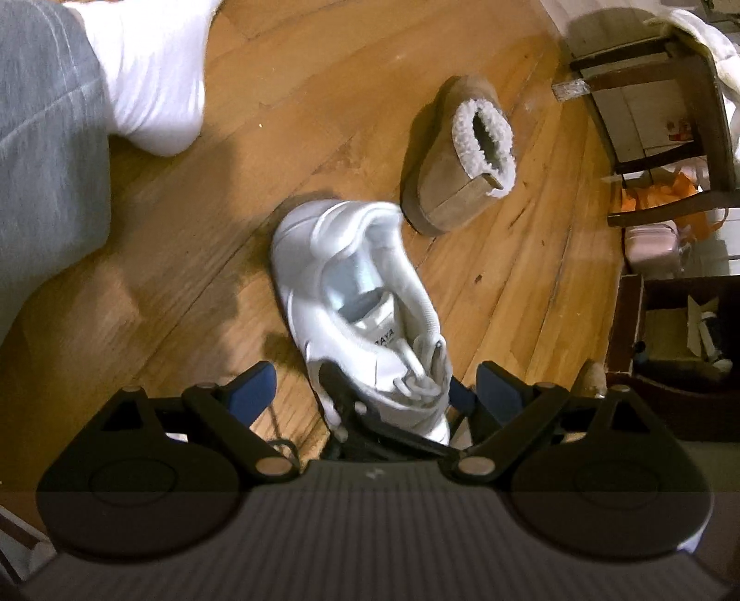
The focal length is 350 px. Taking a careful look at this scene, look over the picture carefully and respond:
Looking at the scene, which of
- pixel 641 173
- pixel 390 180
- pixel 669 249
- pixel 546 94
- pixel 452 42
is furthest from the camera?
pixel 641 173

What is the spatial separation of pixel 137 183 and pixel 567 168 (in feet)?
2.456

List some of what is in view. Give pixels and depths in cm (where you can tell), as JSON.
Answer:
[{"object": "open box", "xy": [680, 333]}, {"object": "tan fleece-lined boot", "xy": [462, 156], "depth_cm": 26.7}, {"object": "dark wooden chair", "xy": [648, 93]}, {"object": "orange bag", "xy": [656, 198]}]

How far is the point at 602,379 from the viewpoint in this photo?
2.061ft

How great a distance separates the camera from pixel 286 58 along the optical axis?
0.794ft

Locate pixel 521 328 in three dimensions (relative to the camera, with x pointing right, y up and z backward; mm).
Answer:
(213, -54, -469)

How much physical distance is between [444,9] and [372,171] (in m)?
0.346

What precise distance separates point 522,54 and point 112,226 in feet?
2.459

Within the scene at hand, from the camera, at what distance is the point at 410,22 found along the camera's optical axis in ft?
1.107

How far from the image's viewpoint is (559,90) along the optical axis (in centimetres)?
61.6

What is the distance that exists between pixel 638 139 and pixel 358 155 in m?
1.143

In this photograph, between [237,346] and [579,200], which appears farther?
[579,200]

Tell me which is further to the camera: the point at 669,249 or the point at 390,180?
the point at 669,249

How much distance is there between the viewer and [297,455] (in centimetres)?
25.4

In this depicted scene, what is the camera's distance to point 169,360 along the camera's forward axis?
0.646ft

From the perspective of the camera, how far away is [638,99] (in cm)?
72.5

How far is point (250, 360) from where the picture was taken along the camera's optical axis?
234mm

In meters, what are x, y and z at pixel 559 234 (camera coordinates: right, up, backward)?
(0.340, 0.105, -0.567)
